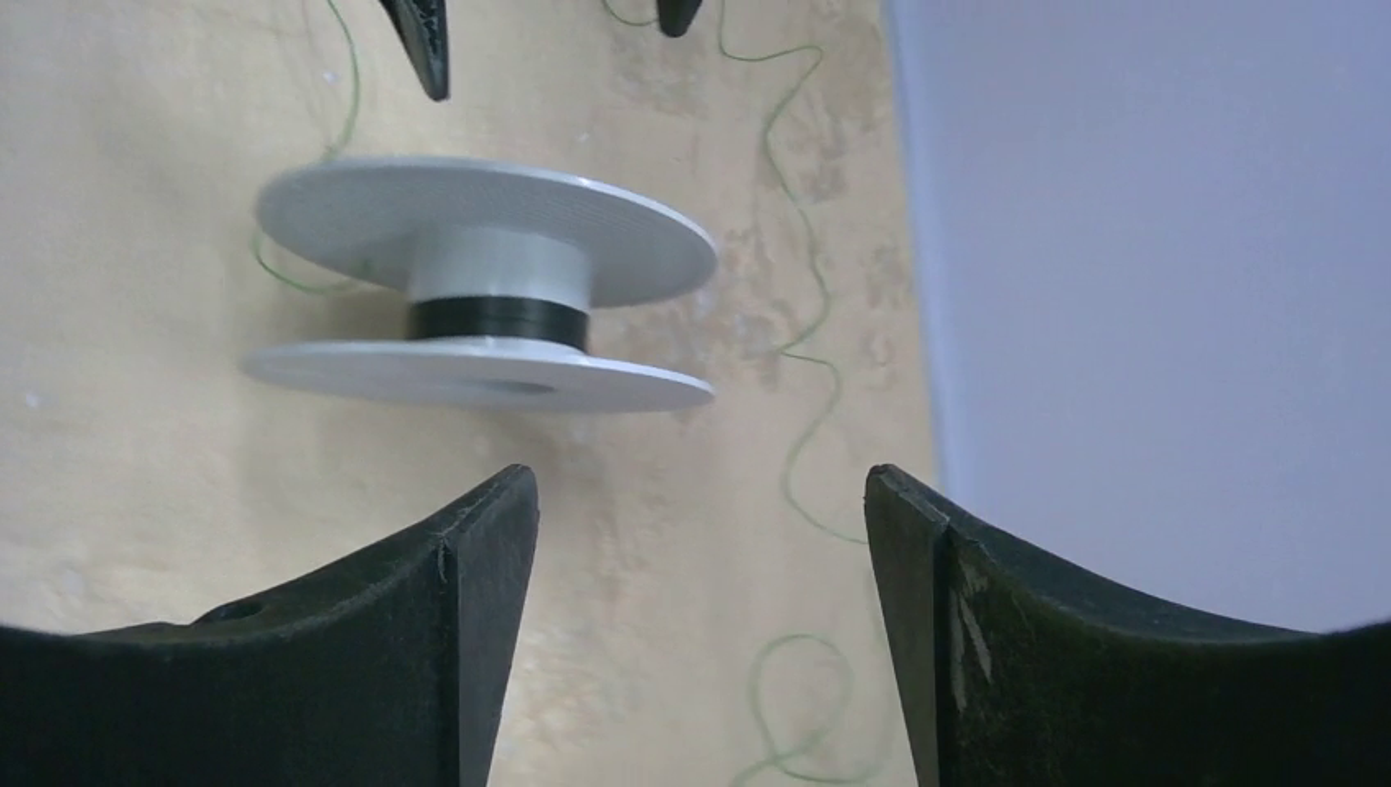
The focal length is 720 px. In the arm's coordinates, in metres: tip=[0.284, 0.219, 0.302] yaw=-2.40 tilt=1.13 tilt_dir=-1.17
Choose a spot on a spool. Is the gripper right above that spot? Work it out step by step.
Spool: pixel (514, 246)
Where the gripper would land: (399, 487)
Error right in the image ≈ 0.007 m
Error up in the image ≈ 0.093 m
Image right, in the arm's axes = (cos(yaw), sin(yaw)) = (cos(-2.40), sin(-2.40)) = (-0.737, -0.675)
Image up, in the arm's axes = (-sin(yaw), cos(yaw)) = (0.675, -0.737)
Move = error right × image right + error up × image up = 0.007 × (-0.737, -0.675) + 0.093 × (0.675, -0.737) = (0.058, -0.073) m
Goal = tip + move = (0.284, 0.219) + (0.058, -0.073) = (0.342, 0.146) m
Distance to move = √(0.058² + (-0.073)²) = 0.093 m
Lined up (within 0.02 m)? 0.093 ≥ 0.02, so no
